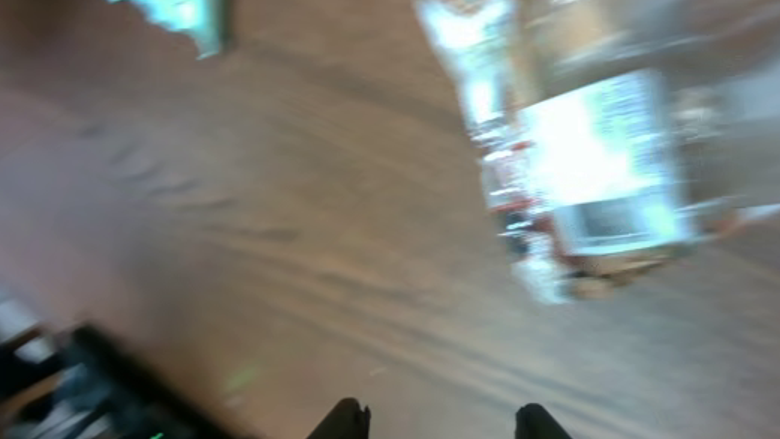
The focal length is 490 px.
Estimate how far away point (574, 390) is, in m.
0.211
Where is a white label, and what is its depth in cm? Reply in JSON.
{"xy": [602, 162], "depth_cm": 13.5}
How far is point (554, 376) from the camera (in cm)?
21.3
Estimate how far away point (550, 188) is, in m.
0.151
